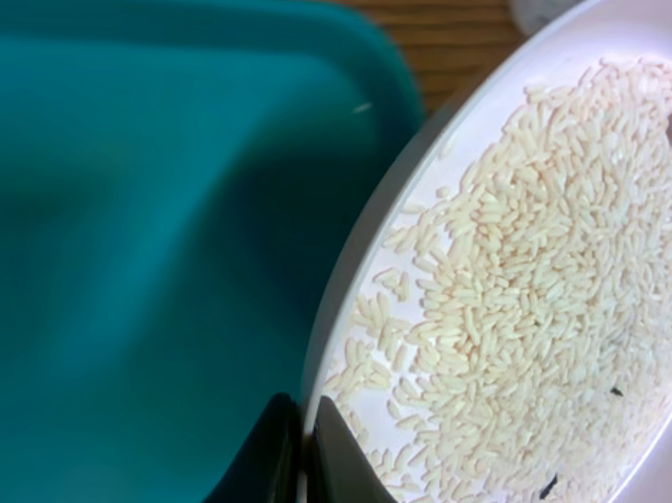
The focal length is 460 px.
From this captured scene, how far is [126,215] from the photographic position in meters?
0.152

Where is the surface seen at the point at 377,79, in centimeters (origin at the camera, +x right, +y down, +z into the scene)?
(1.6, -7.0, 18.8)

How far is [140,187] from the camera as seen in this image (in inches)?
6.03

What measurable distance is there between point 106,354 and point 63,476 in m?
0.043

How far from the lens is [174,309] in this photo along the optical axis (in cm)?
16.5

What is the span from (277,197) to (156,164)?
0.159 ft

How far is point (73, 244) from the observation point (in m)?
0.143

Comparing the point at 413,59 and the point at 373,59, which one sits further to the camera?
the point at 413,59

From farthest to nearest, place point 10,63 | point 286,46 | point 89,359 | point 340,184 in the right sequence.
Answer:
point 340,184 > point 286,46 > point 89,359 > point 10,63

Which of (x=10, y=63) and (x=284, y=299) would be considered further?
(x=284, y=299)

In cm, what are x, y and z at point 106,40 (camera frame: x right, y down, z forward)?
(-7.3, -6.7, 14.0)

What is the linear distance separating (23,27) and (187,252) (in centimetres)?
8.4

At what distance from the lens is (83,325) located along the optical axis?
0.147 metres

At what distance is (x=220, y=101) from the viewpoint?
16.6 centimetres

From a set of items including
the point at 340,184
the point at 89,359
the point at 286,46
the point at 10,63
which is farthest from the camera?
the point at 340,184

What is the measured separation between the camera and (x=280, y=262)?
18.7 cm

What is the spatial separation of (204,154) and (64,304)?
70 mm

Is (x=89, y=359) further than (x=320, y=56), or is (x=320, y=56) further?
(x=320, y=56)

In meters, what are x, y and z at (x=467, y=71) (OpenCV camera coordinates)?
(0.065, -0.090, 0.237)

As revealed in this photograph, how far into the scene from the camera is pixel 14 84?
0.129m

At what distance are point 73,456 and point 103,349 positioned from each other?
38 millimetres

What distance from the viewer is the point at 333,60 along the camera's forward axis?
0.183 meters

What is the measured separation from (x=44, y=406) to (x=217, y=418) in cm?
6.2
